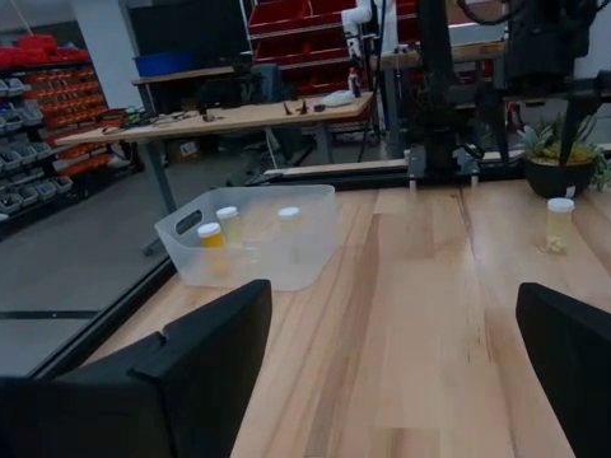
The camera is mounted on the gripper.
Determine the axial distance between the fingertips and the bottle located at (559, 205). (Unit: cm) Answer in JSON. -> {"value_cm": 34.4}
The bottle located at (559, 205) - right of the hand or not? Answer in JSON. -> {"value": true}
